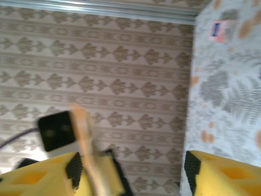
Q: Camera view: the pink-and-white packet @ (220, 30) left or right of the gripper?
A: right
Q: how far do the fingers have to go forward to get to the pink-and-white packet @ (220, 30)
(Unit: millimeters)
A: 361 mm
